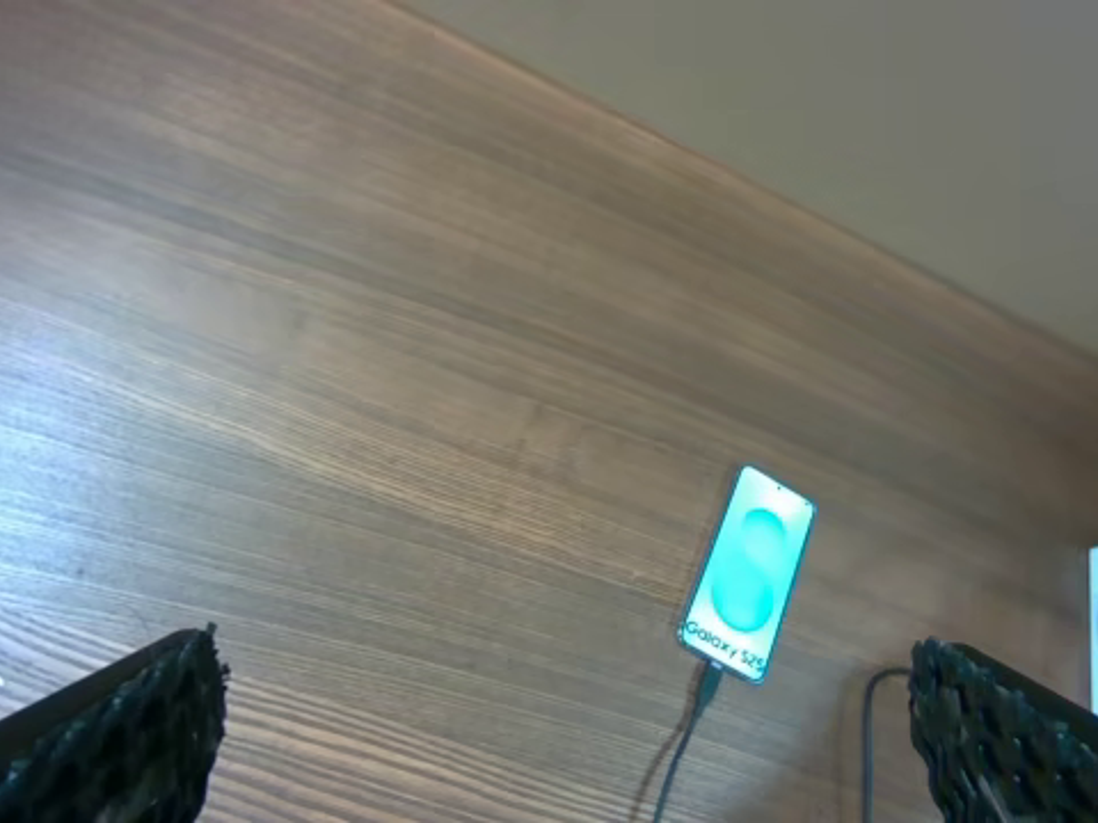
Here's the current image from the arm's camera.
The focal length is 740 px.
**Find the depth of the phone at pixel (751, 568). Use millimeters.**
Roughly 541 mm from the viewpoint.

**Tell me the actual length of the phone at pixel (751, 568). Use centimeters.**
Looks like 14.3 cm.

